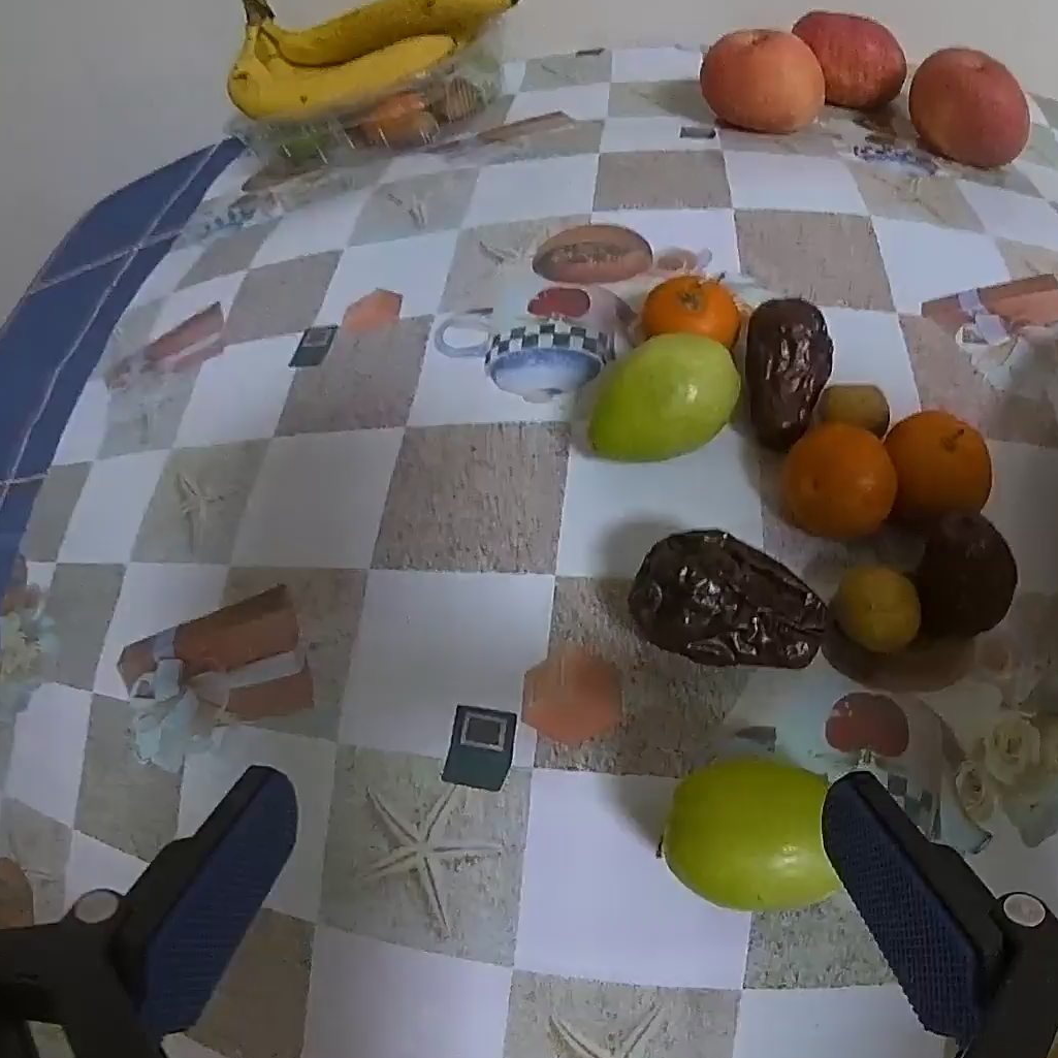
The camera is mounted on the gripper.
(1) A vertical partition drawn in the image halfway between the dark brown fruit @ <969, 574> and the dark wrinkled date @ <706, 598> splits the picture in two. Which part holds the dark wrinkled date @ <706, 598>: right or left?
Solution: left
(2) Suppose the dark brown fruit @ <969, 574> got nudged directly away from the green fruit @ <746, 822>. Would it move to the left or right in the image?
Solution: right
